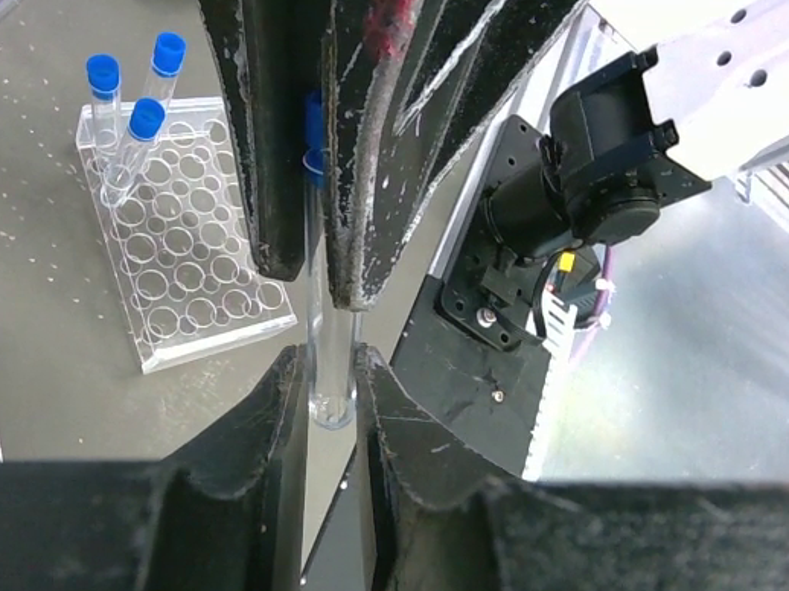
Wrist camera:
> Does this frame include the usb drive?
no
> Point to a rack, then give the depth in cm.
(186, 242), 29.7 cm
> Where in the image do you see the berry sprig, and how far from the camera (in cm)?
There isn't a berry sprig in this view.
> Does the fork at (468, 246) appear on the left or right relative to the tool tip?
This image doesn't seem to have a fork in it.
